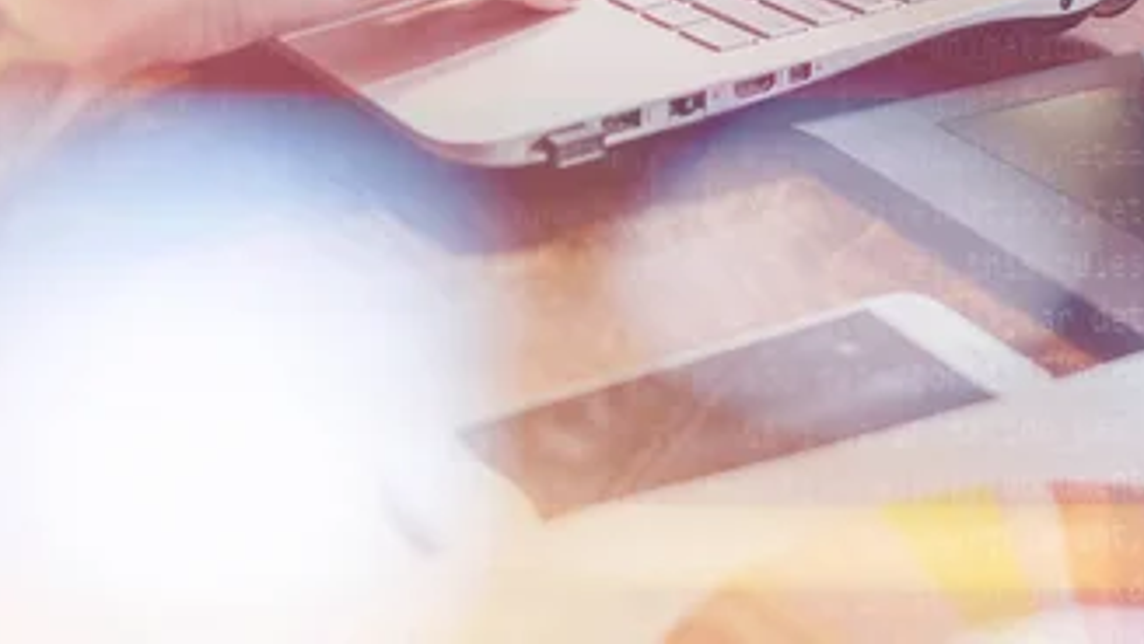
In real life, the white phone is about 14.5 cm long.
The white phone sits 75.0 cm from the camera.
